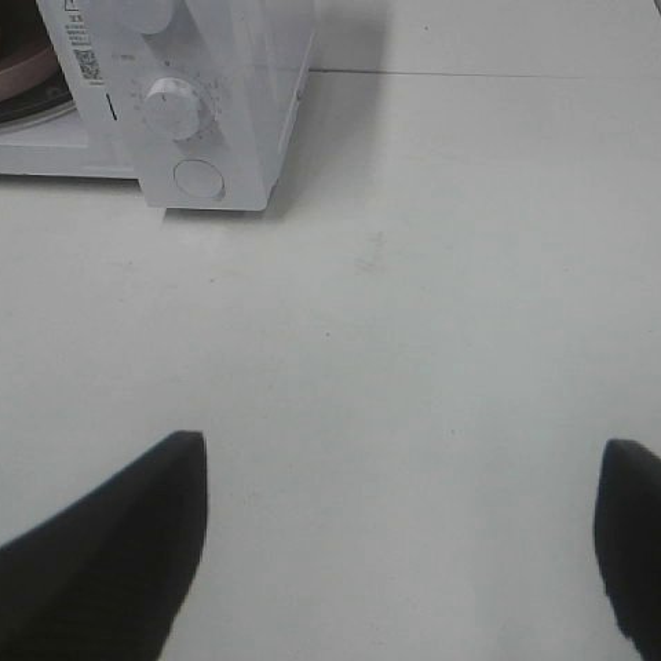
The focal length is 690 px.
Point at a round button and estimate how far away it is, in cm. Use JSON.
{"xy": [198, 179], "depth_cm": 50.8}
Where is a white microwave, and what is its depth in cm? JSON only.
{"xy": [175, 95], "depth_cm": 44.3}
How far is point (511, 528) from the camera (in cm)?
37.1
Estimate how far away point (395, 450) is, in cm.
40.3
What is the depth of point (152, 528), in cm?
9.1
